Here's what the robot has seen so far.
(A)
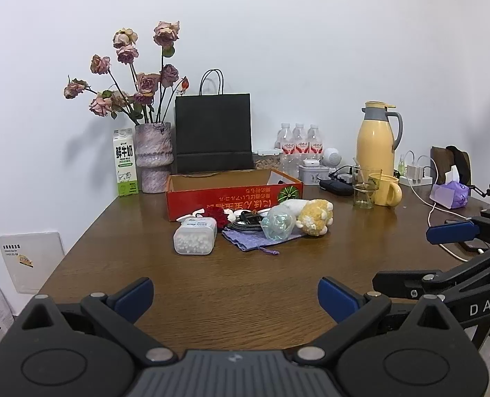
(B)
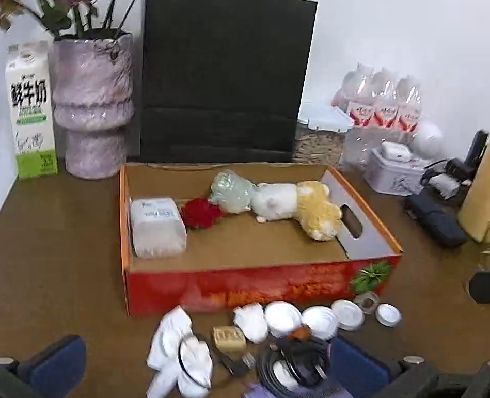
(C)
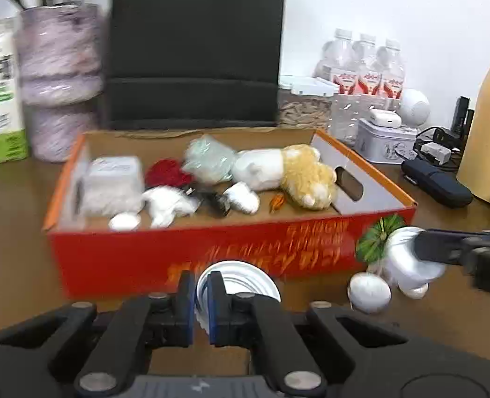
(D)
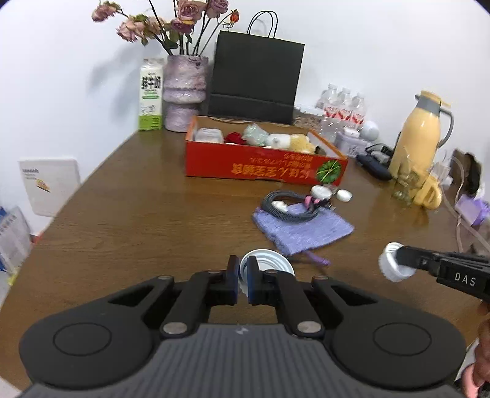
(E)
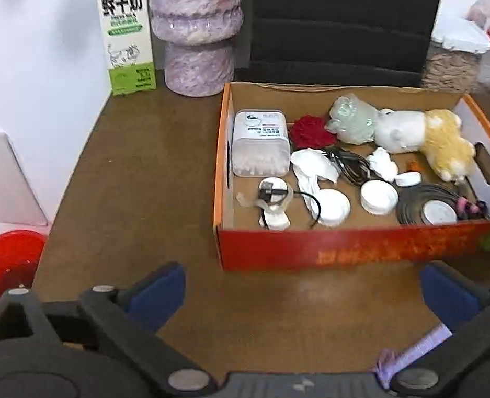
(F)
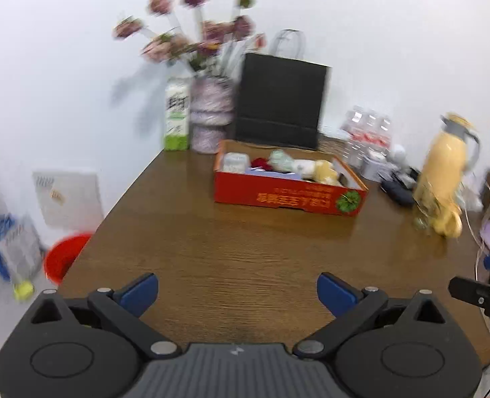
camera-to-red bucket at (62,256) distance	94.0 cm
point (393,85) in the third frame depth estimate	64.1 cm
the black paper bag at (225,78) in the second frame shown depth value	57.8 cm
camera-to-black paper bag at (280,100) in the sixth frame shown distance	69.1 cm
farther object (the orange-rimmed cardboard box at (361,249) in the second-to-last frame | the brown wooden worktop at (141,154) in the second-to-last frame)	The brown wooden worktop
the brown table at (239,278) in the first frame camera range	35.7 cm
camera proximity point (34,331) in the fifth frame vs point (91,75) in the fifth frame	Point (34,331) in the fifth frame
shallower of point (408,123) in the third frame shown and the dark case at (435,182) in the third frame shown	The dark case at (435,182) in the third frame shown
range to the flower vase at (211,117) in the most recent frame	70.3 cm
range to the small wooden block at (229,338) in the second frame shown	37.7 cm
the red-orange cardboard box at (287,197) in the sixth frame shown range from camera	50.3 cm
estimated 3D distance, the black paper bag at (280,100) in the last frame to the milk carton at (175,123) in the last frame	32.7 cm
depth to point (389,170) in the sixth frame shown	75.2 cm
